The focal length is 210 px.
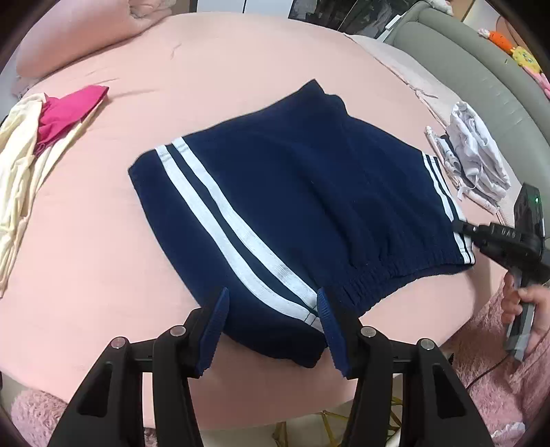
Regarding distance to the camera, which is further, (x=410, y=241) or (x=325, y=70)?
(x=325, y=70)

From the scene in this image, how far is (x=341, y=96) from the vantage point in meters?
0.313

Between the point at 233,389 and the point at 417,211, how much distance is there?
261 mm

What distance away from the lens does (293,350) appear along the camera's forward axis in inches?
5.09

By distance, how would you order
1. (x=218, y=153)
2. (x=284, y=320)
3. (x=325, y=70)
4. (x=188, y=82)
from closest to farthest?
(x=284, y=320) < (x=218, y=153) < (x=188, y=82) < (x=325, y=70)

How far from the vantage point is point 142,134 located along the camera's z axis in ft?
0.636

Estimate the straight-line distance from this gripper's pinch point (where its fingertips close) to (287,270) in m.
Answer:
0.017

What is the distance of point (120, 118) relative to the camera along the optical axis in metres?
0.198

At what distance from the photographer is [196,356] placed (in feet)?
0.204

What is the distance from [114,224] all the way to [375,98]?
507 millimetres

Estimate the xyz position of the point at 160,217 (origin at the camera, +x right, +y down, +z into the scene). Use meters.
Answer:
(-0.085, -0.012, 0.142)

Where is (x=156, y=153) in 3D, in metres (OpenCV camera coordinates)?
(-0.103, -0.070, 0.156)

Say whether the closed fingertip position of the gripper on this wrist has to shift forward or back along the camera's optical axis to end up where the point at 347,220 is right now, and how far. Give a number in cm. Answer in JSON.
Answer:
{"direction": "forward", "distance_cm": 2.9}

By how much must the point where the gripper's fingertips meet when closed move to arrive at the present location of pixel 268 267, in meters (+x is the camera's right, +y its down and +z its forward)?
(-0.004, -0.012, 0.008)

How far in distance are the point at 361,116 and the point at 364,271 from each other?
0.915 ft

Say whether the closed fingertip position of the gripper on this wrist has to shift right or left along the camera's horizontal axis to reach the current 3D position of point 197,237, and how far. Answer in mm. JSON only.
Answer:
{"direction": "left", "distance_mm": 52}

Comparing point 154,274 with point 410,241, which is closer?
point 154,274

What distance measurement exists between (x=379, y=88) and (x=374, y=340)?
574 mm

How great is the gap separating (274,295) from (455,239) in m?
0.273

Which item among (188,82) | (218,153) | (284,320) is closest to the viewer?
(284,320)

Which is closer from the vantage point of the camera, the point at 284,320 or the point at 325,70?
the point at 284,320

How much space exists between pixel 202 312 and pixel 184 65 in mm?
416

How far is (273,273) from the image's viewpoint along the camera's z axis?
13.8cm

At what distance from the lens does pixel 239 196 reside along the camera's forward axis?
6.05 inches

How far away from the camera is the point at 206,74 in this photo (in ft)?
0.873

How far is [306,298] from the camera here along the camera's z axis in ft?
0.446

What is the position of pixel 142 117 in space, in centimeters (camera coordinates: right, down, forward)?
(-17.0, -15.0, 20.4)
